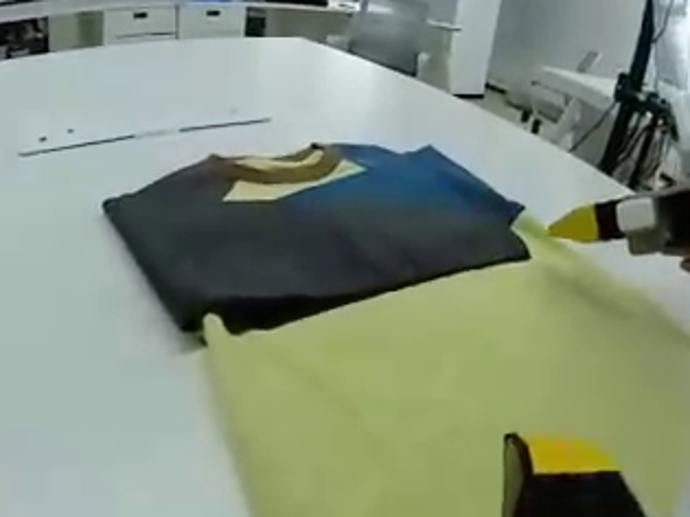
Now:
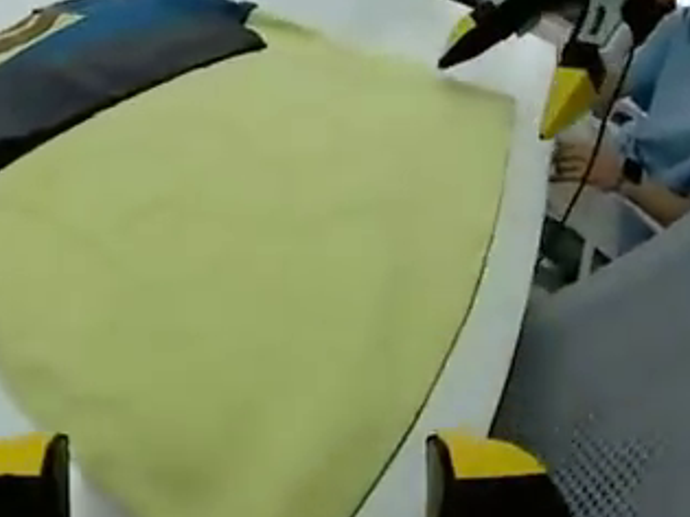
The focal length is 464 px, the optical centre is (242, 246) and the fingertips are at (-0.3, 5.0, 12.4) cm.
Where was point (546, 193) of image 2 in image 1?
out of view
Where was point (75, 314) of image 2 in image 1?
[352, 503]
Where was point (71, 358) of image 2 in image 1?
out of view
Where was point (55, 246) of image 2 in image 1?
[341, 430]
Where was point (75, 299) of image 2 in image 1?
[354, 488]
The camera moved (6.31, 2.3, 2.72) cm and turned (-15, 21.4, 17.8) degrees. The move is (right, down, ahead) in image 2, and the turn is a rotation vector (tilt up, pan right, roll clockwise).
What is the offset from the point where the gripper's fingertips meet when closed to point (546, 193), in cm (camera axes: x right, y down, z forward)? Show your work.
Same point in image 1: out of view, so can't triangulate
Depth ≈ 24.4 cm
Right of the camera ≈ 19.0 cm
Down from the camera ≈ -3.3 cm
From the fingertips = (right, down, depth) − fingertips = (19.0, -3.3, 24.4) − (-0.3, 5.0, 12.4) = (19.3, -8.3, 12.0) cm
Would closing now pinch that exact spot? no
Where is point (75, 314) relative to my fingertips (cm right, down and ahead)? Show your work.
Same point in image 1: (352, 503)
Lens distortion: too large to triangulate
Depth ≈ 16.4 cm
Right of the camera ≈ -6.2 cm
Down from the camera ≈ 2.5 cm
From the fingertips = (right, down, depth) − fingertips = (-6.2, 2.5, 16.4) − (-0.3, 5.0, 12.4) = (-5.9, -2.5, 4.0) cm
Would closing now pinch that exact spot? no
